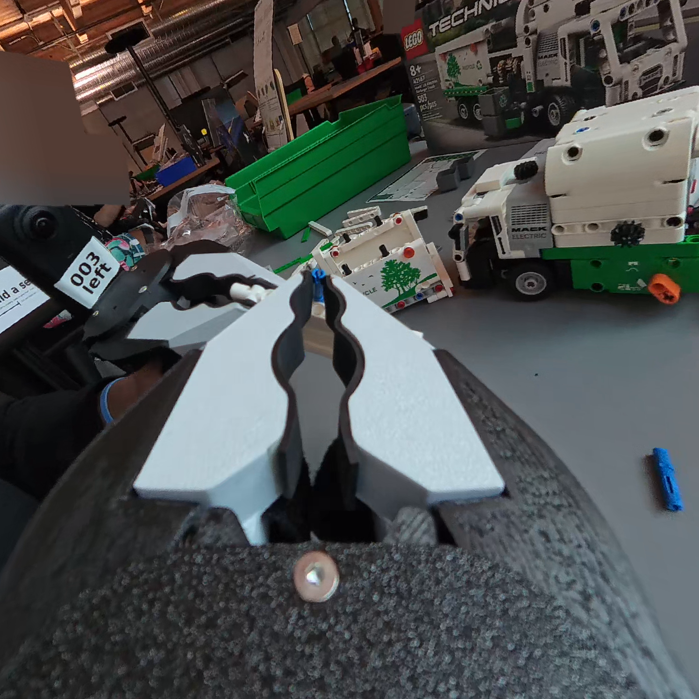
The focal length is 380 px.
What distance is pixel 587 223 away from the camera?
209 mm

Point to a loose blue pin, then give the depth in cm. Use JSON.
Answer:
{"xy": [667, 480], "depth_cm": 16.1}

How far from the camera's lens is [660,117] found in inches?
6.98

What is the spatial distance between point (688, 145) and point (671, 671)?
0.20 m

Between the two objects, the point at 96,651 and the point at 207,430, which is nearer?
the point at 96,651

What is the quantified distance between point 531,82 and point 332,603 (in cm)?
55.8

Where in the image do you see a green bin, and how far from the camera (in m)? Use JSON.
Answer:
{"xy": [320, 169], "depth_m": 0.549}

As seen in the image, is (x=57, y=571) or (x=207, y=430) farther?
(x=207, y=430)

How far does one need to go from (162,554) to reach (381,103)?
2.343 feet

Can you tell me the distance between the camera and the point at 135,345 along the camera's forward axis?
0.19 m

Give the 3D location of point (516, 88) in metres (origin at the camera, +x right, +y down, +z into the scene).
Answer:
(0.199, -0.322, 0.447)

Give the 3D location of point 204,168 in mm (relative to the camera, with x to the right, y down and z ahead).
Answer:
(-1049, -1309, 2490)

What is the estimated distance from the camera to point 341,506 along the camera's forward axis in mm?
199

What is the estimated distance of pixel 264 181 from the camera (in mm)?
514

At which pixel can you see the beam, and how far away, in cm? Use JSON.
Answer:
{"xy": [247, 289], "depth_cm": 16.9}

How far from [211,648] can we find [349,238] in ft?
1.07

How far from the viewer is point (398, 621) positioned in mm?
49

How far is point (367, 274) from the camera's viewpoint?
0.29 meters

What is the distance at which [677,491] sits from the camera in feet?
0.51
